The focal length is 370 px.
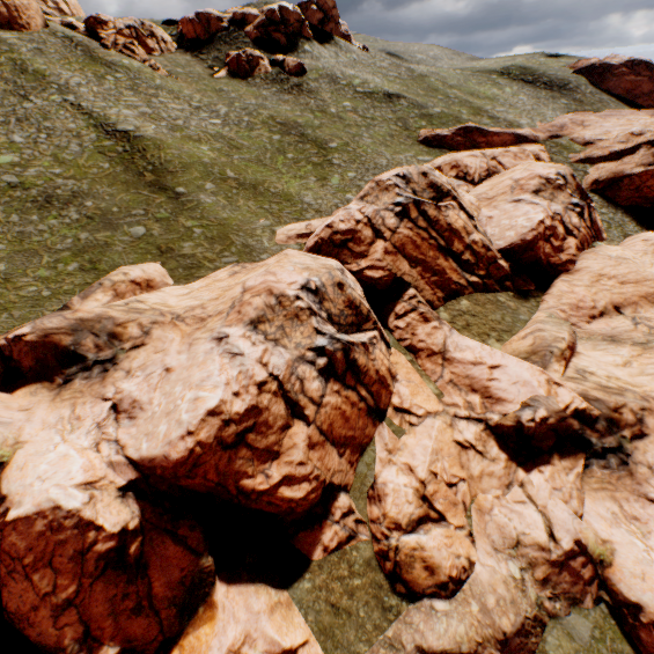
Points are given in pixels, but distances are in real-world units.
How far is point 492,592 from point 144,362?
772 inches

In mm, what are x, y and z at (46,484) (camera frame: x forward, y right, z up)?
(14264, -10440, -5844)

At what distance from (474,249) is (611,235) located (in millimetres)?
20279

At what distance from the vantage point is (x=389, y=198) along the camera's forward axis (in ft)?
97.0

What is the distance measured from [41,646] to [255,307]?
49.0 ft

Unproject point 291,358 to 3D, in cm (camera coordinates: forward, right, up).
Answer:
(1796, -172, -148)

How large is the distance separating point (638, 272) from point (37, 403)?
4248 centimetres

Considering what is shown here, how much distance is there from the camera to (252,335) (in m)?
18.6

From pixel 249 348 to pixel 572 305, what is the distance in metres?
25.7

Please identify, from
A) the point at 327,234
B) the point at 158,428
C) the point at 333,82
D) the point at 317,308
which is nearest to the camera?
the point at 158,428

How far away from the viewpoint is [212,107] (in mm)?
49229

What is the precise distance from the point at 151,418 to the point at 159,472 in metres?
3.06

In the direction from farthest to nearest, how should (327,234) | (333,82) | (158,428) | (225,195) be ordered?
(333,82) → (225,195) → (327,234) → (158,428)

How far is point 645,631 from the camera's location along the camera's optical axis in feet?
50.0

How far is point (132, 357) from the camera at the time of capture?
65.9 ft

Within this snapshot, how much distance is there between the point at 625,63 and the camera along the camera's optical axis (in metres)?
68.7

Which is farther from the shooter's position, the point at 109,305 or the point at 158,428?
the point at 109,305

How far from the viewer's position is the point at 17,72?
40.8 m

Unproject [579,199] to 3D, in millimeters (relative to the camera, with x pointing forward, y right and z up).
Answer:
(33652, 23552, 11922)

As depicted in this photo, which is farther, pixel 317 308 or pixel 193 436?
pixel 317 308

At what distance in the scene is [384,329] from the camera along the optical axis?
26.9 metres

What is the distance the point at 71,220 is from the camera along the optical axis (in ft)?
97.9
